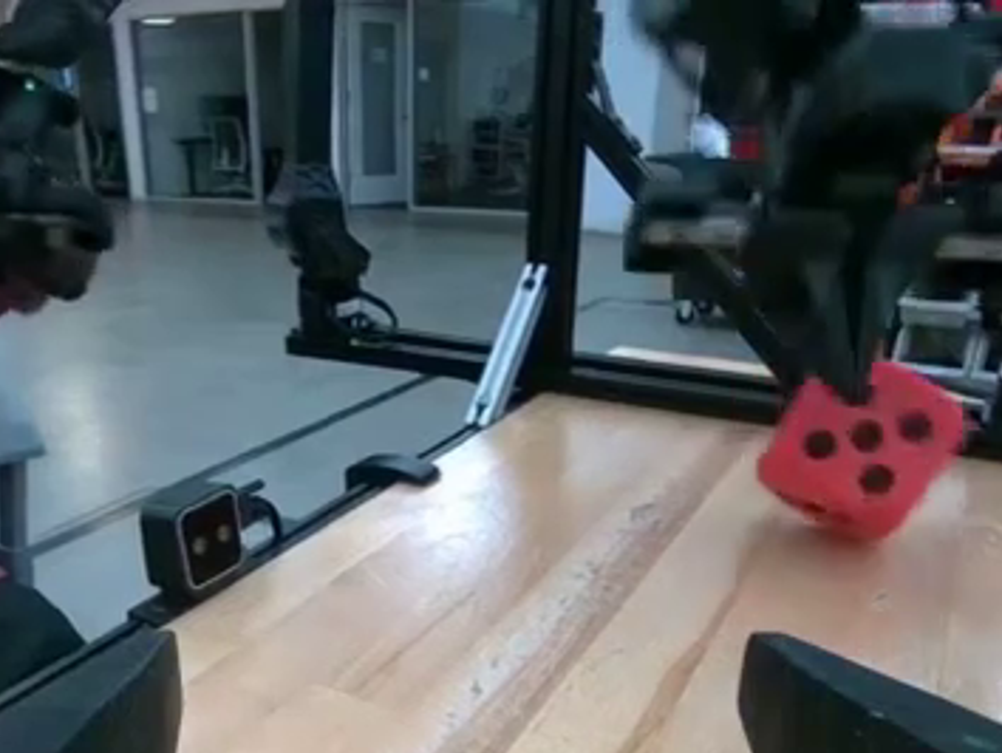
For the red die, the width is 8.2 centimeters.
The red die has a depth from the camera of 49.1 centimeters.
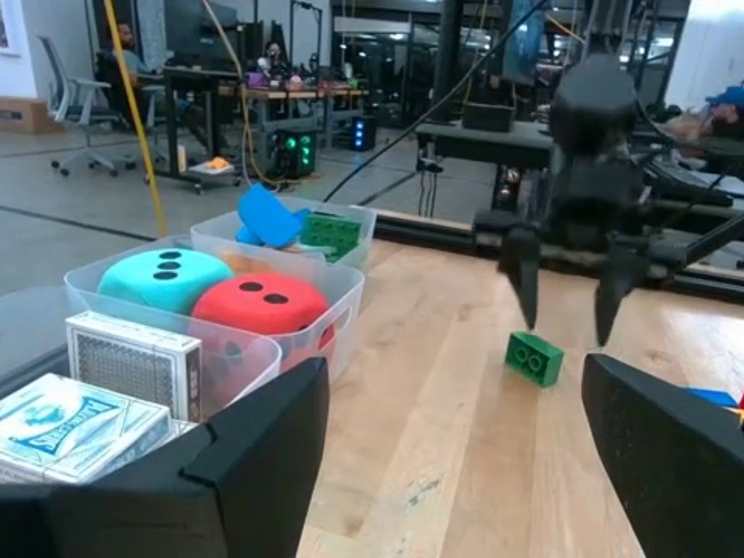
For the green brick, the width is 5.3 centimeters.
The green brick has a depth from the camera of 46.7 centimeters.
